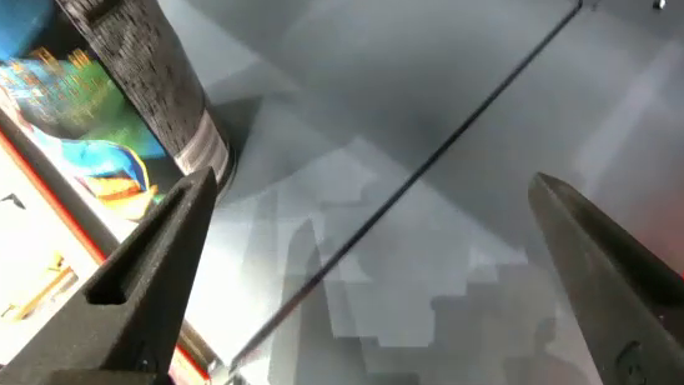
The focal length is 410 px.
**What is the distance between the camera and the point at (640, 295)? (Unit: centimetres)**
From where the picture was taken, the point at (640, 295) is about 7.6 cm away.

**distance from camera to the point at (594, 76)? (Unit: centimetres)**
The camera sees the point at (594, 76) at a depth of 24.6 cm.

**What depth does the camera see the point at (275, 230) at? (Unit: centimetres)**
The range from the camera to the point at (275, 230) is 20.1 cm.

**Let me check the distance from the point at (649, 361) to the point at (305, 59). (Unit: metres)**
distance from the point at (649, 361) to the point at (305, 59) is roughly 0.227 m

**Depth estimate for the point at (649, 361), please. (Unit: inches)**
In this image, the depth of the point at (649, 361) is roughly 2.8 in.

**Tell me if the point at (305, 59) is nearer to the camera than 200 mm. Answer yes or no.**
no

